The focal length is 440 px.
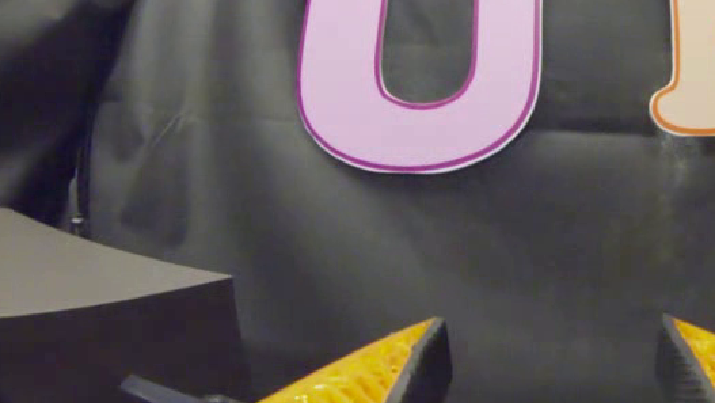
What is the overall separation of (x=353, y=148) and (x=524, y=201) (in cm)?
15.3

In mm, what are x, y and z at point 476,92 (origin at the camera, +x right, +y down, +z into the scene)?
(94, -102, 343)

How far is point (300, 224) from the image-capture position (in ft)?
1.329

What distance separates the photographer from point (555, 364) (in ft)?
1.053

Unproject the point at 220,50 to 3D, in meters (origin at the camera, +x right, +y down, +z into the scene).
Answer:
(-0.169, -0.175, 0.460)

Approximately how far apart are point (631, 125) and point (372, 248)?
0.806ft

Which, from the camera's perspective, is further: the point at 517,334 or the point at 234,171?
the point at 234,171

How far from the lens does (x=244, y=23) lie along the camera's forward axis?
45.0 cm

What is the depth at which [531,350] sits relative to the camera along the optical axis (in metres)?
0.328

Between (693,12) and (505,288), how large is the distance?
326 mm

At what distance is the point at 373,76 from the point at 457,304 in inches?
9.12

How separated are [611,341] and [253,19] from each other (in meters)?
0.498

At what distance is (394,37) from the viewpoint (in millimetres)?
376

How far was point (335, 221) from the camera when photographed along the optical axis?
15.41 inches

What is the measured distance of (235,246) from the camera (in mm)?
434

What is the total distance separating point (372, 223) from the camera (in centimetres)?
37.8

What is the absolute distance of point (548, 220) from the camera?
322 millimetres

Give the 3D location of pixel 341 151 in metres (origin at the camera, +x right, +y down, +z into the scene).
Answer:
(-0.015, -0.048, 0.388)

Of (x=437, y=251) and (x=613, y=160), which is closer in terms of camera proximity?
(x=613, y=160)

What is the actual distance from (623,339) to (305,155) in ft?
1.075

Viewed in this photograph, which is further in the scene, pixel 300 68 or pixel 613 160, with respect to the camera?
pixel 300 68
